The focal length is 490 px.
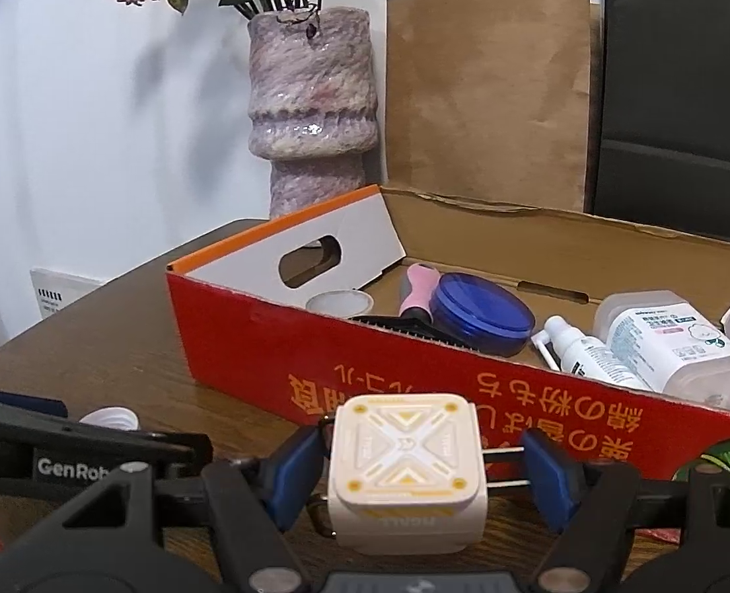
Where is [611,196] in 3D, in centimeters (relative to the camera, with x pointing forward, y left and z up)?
(34.3, -18.9, 8.0)

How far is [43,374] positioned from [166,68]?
0.509 metres

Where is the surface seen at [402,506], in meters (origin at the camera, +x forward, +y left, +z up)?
(0.105, -0.008, -0.048)

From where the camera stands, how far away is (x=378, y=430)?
0.402ft

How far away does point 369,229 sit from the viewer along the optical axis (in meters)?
0.395

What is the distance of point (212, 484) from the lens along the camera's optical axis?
84mm

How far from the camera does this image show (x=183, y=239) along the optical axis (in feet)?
2.376

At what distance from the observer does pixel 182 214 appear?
2.321ft

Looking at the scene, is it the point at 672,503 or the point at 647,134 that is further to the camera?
the point at 647,134

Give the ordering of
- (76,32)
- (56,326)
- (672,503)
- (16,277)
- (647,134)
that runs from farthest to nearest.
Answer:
(16,277), (76,32), (56,326), (647,134), (672,503)

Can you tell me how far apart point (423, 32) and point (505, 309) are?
0.958 feet

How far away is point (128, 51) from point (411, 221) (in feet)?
1.884

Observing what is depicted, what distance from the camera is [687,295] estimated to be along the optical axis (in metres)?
0.302

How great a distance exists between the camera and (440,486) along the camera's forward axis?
107 millimetres

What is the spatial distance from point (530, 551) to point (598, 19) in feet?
1.411

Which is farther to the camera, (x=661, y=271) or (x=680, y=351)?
(x=661, y=271)

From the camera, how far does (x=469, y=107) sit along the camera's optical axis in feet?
1.344

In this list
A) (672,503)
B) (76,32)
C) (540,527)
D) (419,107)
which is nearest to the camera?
(672,503)

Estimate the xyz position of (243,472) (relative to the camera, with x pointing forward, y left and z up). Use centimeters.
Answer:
(9.4, 2.6, -3.5)

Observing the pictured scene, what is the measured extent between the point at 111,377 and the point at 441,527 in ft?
0.837

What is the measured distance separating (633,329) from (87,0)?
0.923m

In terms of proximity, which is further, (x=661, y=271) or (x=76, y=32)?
(x=76, y=32)

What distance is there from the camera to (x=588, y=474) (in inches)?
3.50
